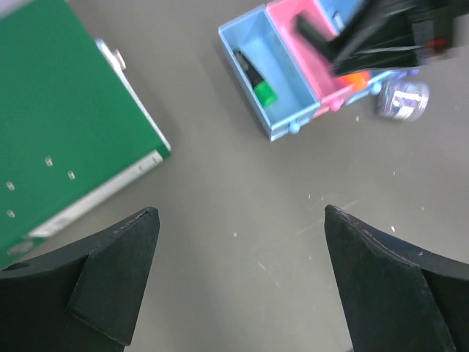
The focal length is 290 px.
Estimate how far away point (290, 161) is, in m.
0.46
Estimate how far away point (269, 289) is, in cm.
42.4
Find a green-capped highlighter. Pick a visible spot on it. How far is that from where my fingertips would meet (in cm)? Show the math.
Where the fingertips would meet: at (240, 213), depth ≈ 14.9 cm
Green-capped highlighter: at (264, 92), depth ≈ 44.9 cm
Forward = object depth - fingertip depth = 44.9 - 14.9 = 30.0 cm
Right of the fingertips ≈ 4.1 cm
Down from the fingertips ≈ -15.2 cm
Straight-line distance = sqrt(forward^2 + right^2 + down^2) = sqrt(30.0^2 + 4.1^2 + (-15.2)^2) = 33.9 cm
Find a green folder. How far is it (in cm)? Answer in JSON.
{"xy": [78, 135], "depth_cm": 36.7}
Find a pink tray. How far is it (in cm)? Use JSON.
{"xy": [323, 88], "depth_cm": 47.7}
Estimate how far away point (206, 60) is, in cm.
47.6
